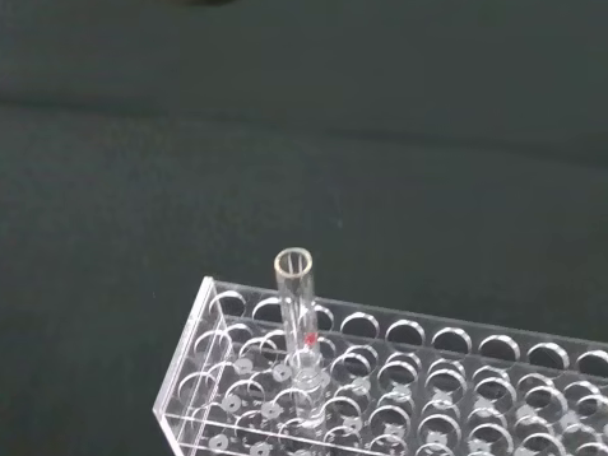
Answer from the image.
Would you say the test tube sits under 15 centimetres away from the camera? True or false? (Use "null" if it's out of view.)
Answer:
false
